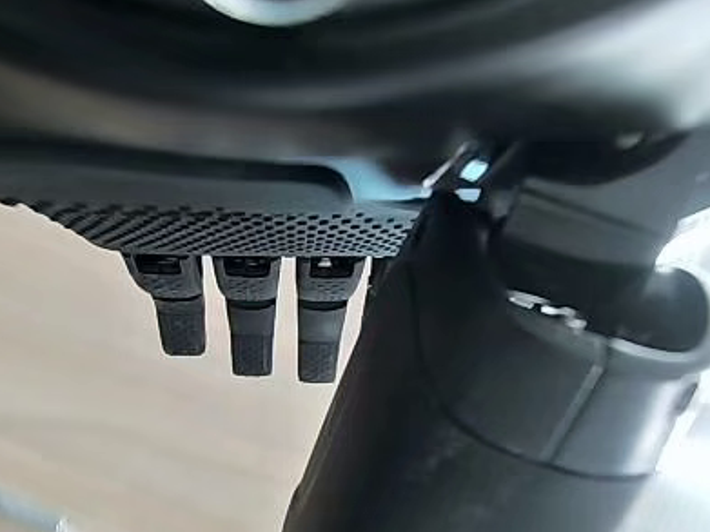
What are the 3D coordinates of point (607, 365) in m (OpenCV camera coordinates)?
(0.024, 0.010, 0.055)

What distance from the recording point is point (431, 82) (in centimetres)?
5.3

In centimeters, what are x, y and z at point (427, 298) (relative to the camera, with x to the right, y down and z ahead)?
(0.8, 0.4, 6.0)

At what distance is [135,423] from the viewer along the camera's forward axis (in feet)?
1.452

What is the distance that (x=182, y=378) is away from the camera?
45.1cm

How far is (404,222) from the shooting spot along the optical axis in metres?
0.086

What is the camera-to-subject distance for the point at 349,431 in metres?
0.065

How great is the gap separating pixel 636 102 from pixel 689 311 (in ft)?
0.075

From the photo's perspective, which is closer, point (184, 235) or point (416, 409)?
point (416, 409)

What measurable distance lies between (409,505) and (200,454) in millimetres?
427

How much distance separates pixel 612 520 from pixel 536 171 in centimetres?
3.9

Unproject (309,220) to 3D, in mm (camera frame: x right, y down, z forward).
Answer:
(-7, -7, 86)

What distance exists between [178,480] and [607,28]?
1.535 ft

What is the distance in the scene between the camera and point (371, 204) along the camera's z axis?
0.072m

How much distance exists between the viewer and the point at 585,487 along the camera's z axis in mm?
57

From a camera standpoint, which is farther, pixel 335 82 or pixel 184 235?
pixel 184 235

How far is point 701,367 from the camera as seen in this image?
0.187 ft

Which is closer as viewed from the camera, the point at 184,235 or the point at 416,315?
the point at 416,315

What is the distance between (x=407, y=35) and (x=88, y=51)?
2.8cm

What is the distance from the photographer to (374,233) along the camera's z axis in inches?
3.66
